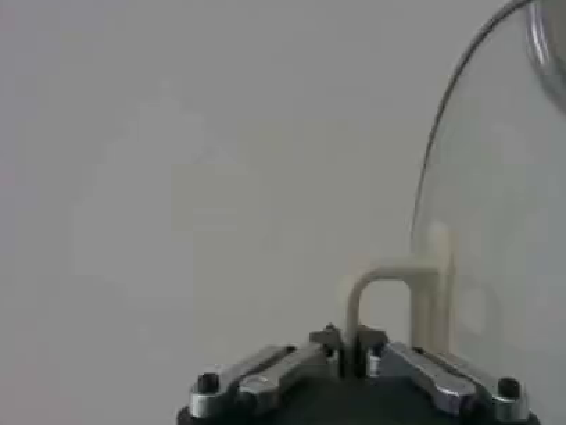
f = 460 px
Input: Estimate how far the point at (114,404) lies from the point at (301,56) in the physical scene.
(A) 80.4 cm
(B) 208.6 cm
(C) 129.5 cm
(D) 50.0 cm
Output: D
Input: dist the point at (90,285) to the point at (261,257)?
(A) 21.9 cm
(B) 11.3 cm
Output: A
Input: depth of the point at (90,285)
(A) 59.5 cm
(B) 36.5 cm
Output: A
